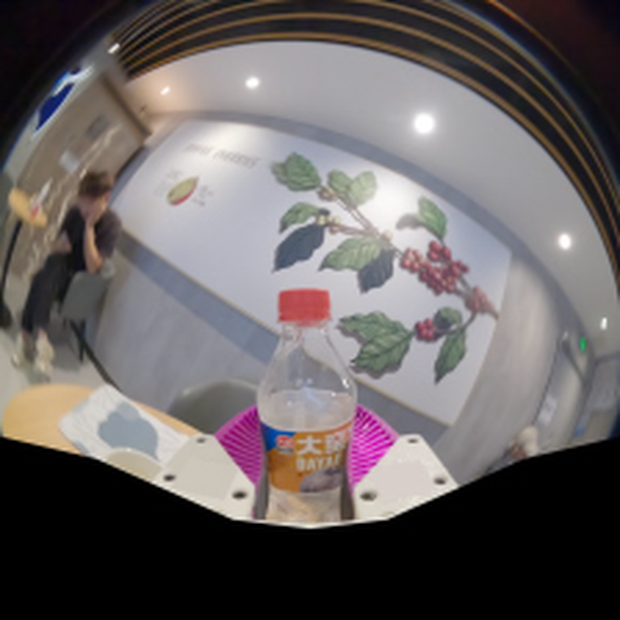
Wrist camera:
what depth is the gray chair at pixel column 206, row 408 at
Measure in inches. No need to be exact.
33 in
